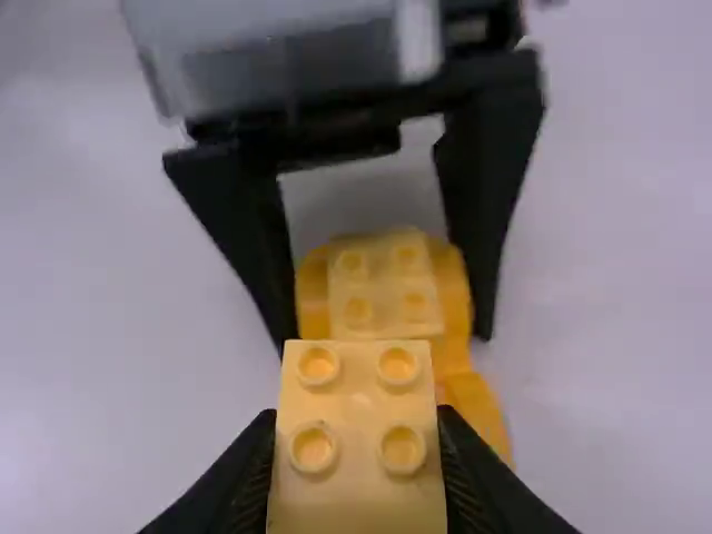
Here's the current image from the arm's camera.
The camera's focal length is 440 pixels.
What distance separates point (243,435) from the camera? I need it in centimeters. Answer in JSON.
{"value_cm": 7.8}
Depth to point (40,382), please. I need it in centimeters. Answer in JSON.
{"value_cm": 16.6}
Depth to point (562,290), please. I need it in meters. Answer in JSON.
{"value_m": 0.170}
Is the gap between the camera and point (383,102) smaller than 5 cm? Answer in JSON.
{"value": false}
